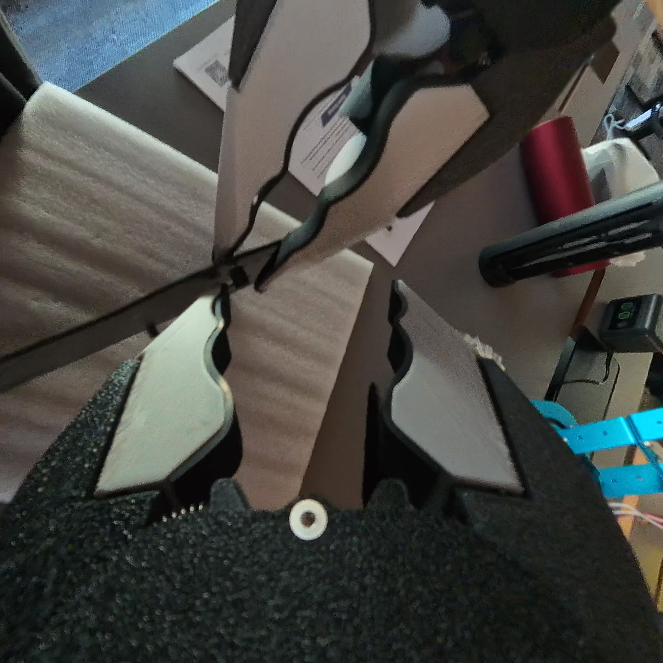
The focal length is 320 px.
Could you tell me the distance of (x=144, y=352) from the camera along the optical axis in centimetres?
8.9

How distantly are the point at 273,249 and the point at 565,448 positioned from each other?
112 millimetres

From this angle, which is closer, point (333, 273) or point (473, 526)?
point (473, 526)

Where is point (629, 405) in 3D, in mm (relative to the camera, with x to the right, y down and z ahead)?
(439, 105, 513)

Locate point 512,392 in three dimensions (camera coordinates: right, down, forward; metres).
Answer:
(0.044, 0.014, 0.083)

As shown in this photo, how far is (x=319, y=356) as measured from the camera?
11.96 inches

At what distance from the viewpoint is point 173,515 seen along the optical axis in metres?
0.065

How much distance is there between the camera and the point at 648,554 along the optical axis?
0.956m

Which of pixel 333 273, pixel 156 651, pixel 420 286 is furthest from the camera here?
pixel 420 286

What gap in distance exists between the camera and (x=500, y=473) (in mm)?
66

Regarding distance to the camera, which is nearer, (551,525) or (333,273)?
(551,525)

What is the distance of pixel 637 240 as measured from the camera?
28.6 centimetres

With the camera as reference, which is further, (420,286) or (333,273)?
(420,286)

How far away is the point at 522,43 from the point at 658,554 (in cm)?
139.8

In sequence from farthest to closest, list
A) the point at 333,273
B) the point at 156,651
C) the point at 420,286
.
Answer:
the point at 420,286
the point at 333,273
the point at 156,651

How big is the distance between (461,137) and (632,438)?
282mm

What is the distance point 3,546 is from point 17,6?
1.954 m

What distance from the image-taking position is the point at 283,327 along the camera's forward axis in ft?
0.951

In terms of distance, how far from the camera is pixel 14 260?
0.207 metres

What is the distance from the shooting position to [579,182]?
0.418 metres

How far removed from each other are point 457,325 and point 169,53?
39.9 cm

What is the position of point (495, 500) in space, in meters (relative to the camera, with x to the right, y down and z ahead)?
(0.029, 0.030, 0.062)

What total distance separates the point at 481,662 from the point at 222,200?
12.4cm
